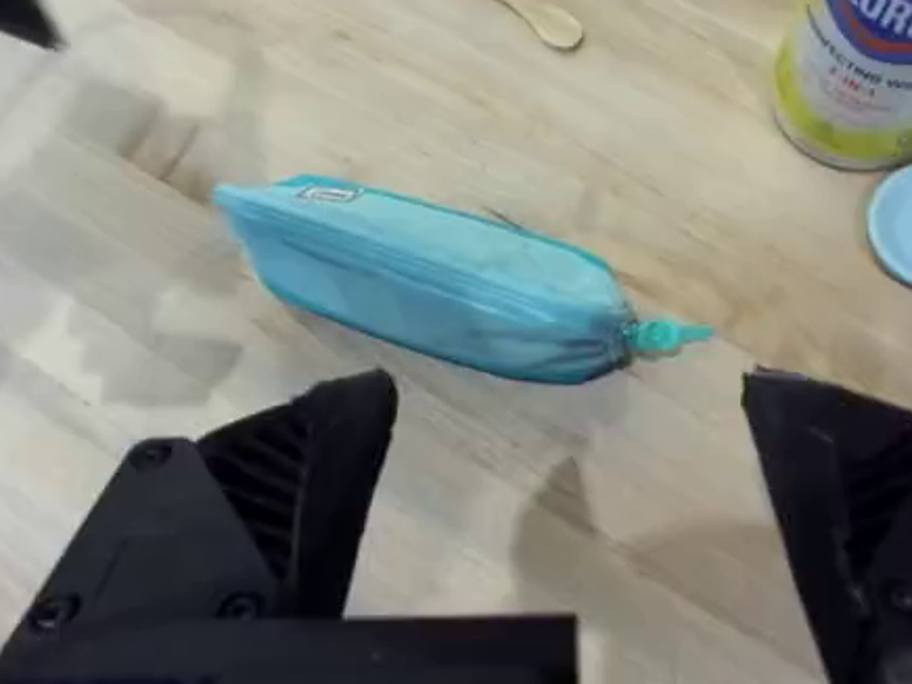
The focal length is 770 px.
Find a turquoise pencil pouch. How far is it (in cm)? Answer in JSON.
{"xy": [465, 287], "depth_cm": 37.1}
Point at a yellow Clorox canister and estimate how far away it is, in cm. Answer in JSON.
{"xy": [898, 36], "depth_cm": 34.2}
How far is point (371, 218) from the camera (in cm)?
39.7
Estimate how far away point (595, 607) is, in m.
0.42
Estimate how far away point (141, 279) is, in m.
0.48
